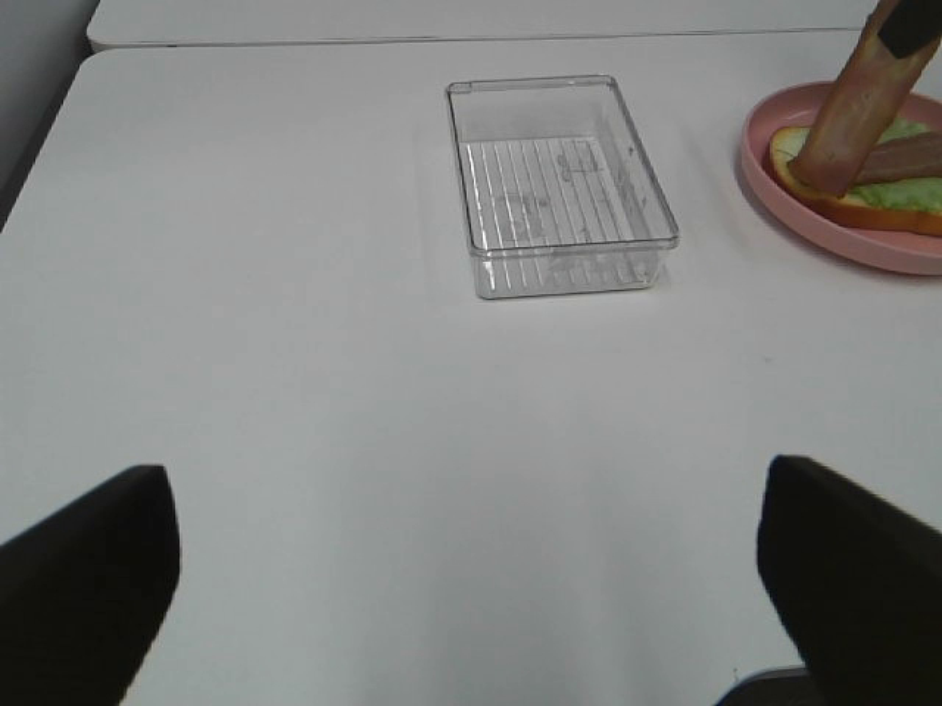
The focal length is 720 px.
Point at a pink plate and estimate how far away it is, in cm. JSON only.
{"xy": [898, 250], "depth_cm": 48.6}
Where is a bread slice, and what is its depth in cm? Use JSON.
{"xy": [920, 216], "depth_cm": 51.4}
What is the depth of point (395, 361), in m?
0.449
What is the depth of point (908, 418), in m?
0.430
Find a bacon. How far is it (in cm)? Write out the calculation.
Location: (875, 81)
Opposite edges: (835, 82), (893, 117)
Size in the image = √((893 - 835)² + (117 - 82)²) = 68 px
Physical size ≈ 4.3 cm
Depth = focal length · physical size / size in the image = 720 · 4.3 / 68 = 45.5 cm
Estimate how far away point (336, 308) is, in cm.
47.7
